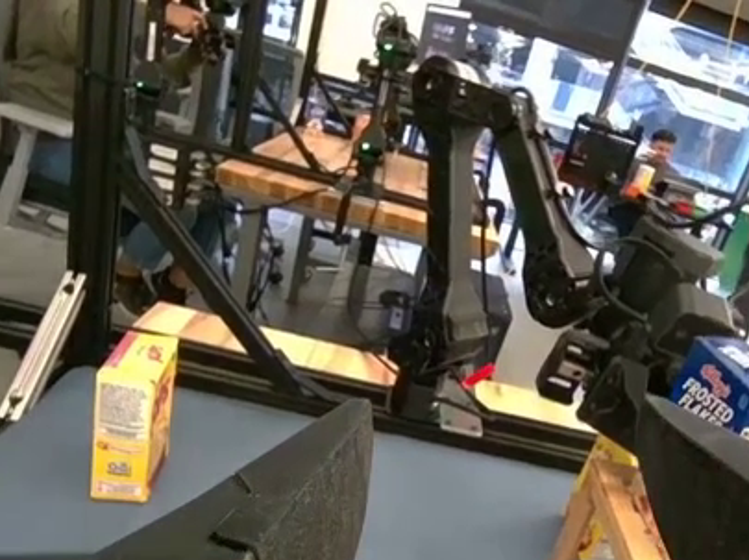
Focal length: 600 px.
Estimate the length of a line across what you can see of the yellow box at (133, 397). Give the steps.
Real span ≈ 13.9 cm
Edges: (123, 500), (140, 333)
Apparent span = √((140 − 123)² + (500 − 333)²) = 168 px
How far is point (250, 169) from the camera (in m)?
1.61
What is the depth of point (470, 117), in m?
0.58
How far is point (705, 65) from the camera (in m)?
4.19
